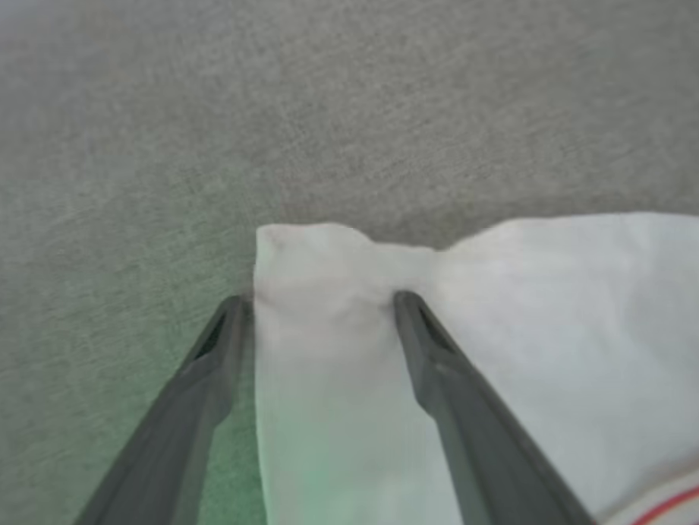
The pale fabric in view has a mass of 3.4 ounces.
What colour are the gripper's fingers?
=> Dark grey
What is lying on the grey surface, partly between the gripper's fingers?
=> Cloth
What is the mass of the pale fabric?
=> The pale fabric has a mass of 3.4 ounces.
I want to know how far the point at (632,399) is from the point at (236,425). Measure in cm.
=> Close to 11.7 cm.
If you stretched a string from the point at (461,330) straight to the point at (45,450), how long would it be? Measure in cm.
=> I'd say 14.5 cm.
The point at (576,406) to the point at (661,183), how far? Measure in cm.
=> roughly 7.5 cm
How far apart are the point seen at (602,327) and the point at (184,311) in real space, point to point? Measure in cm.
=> I'd say 12.9 cm.
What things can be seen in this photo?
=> A white cloth, a grey fabric-like surface, two dark gripper fingers and part of a curved red line are in view.
